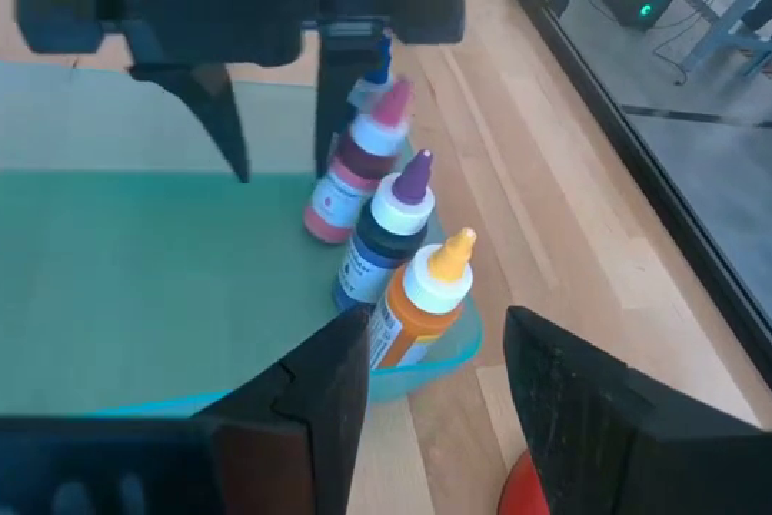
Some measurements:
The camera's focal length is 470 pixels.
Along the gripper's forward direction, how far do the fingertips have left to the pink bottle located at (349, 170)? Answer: 0.157 m
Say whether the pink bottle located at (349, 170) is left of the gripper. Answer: Yes
